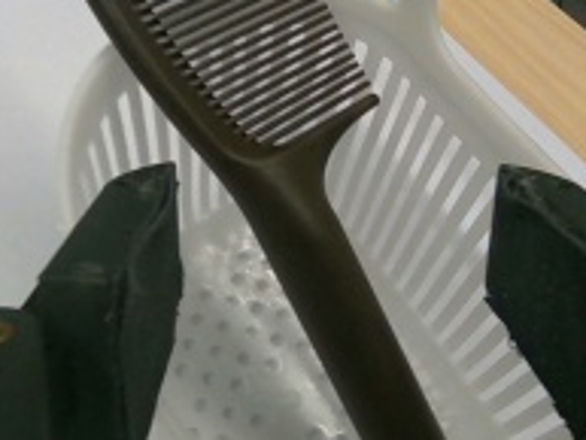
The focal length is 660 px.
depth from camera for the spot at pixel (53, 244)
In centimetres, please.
Approx. 20.9 cm.
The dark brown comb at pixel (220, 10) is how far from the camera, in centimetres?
Approx. 10.6 cm.
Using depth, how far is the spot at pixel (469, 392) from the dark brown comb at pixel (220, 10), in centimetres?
Approx. 13.9 cm.
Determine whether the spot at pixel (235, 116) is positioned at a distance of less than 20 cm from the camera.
Yes.
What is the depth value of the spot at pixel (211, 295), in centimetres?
Approx. 20.3 cm.
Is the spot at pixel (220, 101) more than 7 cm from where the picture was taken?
Yes.
